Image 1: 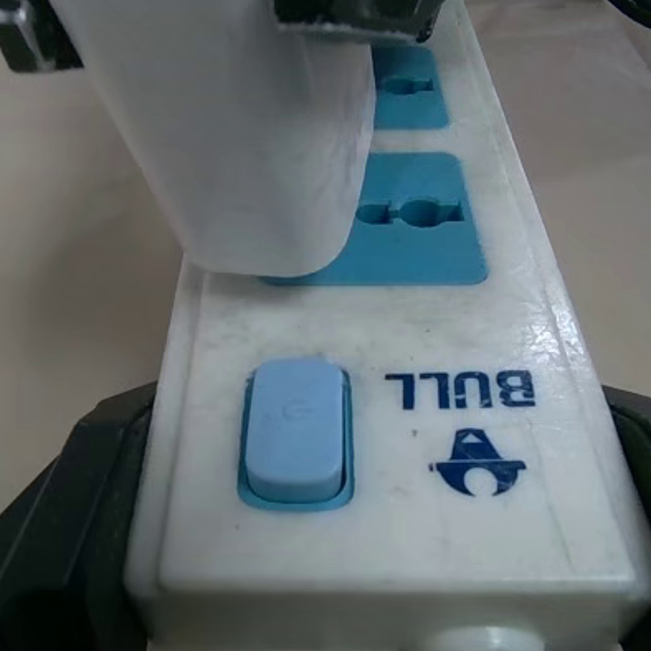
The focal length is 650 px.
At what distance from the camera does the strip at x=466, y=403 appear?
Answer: ~8.0 centimetres
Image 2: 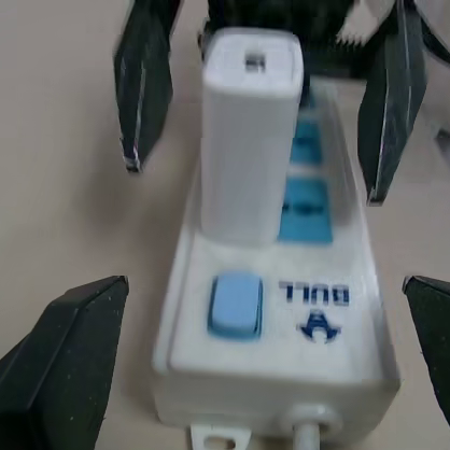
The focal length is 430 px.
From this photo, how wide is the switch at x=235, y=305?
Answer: ~1.2 centimetres
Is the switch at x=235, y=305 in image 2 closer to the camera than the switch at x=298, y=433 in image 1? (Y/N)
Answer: N
